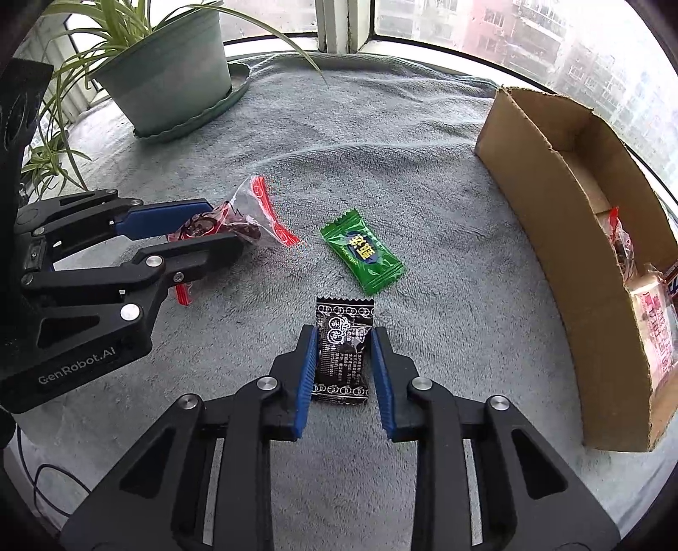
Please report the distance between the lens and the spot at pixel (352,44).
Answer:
8.7 in
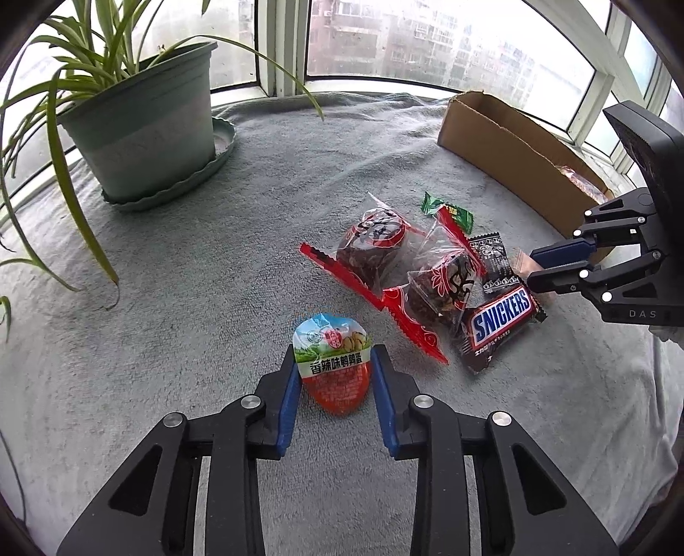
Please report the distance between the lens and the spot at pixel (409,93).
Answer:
12.5 in
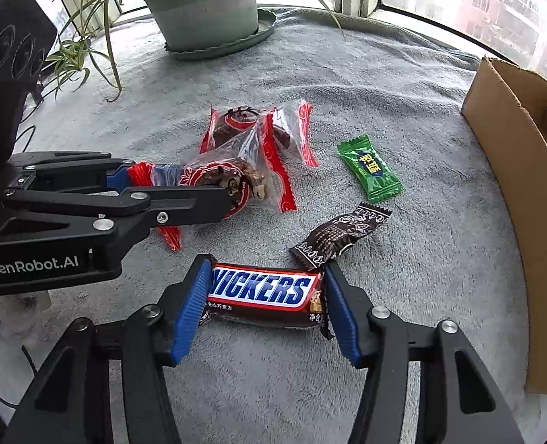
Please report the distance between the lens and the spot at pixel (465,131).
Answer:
6.0 in
